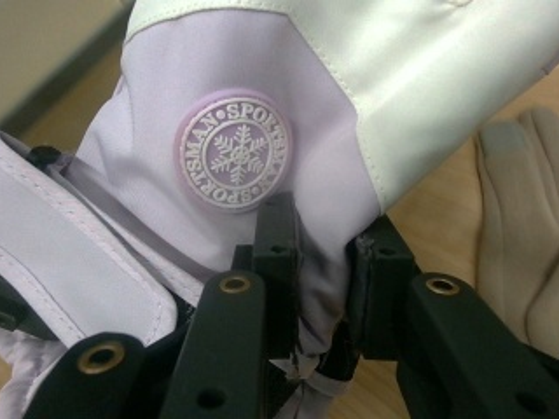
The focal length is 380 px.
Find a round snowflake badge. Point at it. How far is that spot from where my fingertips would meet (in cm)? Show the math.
Where the fingertips would meet: at (308, 231), depth ~ 11.2 cm
Round snowflake badge: at (233, 151), depth ~ 9.2 cm
Forward = object depth - fingertip depth = 9.2 - 11.2 = -2.0 cm
Right of the fingertips ~ -2.0 cm
Down from the fingertips ~ -2.1 cm
Distance = sqrt(forward**2 + right**2 + down**2) = sqrt((-2.0)**2 + (-2.0)**2 + (-2.1)**2) = 3.5 cm
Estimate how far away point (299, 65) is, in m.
0.09
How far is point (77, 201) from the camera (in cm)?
9.4
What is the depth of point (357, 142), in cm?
8.8
